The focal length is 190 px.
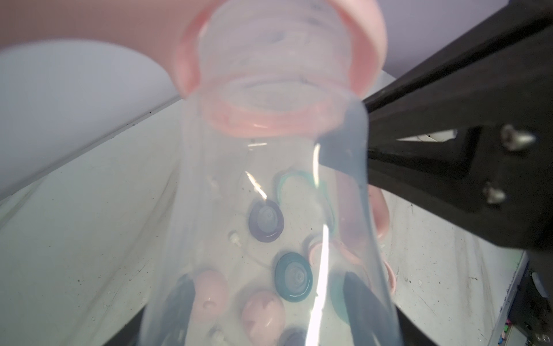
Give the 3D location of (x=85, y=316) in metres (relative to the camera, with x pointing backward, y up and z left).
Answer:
(-0.286, -0.202, 0.276)

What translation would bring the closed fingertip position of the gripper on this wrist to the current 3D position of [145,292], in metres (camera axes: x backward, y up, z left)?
(-0.208, -0.128, 0.197)

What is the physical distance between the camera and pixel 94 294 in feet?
0.980

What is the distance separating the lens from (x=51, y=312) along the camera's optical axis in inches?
11.27

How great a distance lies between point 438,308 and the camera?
1.021 feet

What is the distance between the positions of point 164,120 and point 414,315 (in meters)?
0.589

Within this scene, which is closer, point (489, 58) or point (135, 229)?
point (489, 58)

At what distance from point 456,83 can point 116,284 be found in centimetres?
43.5

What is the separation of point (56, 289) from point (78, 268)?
0.115ft

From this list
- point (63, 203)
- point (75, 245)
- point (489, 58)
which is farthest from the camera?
point (63, 203)

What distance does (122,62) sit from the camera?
379 millimetres

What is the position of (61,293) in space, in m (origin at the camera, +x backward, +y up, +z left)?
(-0.297, -0.176, 0.322)

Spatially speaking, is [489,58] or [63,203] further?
[63,203]

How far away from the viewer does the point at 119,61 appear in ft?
1.233

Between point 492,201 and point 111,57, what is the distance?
522mm

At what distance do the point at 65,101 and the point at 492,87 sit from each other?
1.784 feet

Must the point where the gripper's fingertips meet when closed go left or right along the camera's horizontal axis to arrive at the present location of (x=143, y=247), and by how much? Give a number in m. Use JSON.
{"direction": "left", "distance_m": 0.220}

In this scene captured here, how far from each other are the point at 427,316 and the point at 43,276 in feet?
2.002

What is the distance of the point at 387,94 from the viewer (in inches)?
3.26

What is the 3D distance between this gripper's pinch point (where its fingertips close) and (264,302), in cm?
13.1

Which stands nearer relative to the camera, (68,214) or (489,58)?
(489,58)

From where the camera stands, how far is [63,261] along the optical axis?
316mm

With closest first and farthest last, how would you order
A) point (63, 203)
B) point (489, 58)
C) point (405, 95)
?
point (489, 58) → point (405, 95) → point (63, 203)

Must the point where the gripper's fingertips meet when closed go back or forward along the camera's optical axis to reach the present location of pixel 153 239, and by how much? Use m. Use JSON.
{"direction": "forward", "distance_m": 0.242}

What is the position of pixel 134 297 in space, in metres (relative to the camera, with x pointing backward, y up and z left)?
(-0.299, -0.183, 0.211)

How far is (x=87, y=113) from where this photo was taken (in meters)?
0.393

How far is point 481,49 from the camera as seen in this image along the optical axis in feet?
0.205
